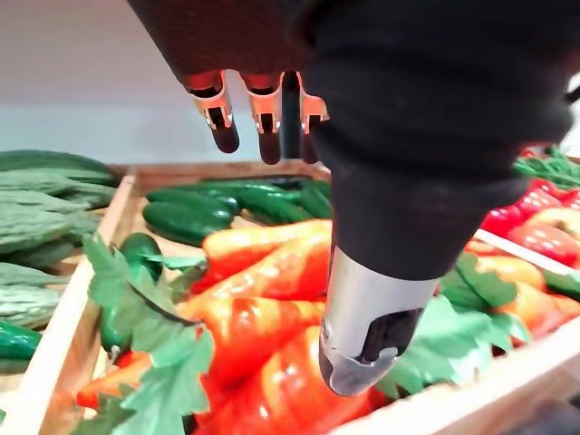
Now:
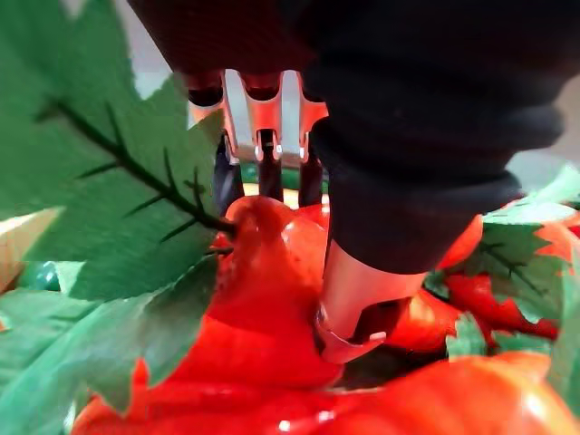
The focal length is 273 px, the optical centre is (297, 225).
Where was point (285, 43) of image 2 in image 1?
on the gripper
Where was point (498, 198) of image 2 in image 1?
on the gripper
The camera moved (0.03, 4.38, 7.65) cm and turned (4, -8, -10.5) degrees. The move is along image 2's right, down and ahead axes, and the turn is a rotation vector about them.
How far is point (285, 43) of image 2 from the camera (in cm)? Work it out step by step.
In image 1: it moves with the camera, so can't triangulate
Depth by eye ≈ 7.0 cm
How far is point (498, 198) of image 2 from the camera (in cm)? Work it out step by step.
In image 1: it moves with the camera, so can't triangulate
Depth by eye ≈ 5.7 cm
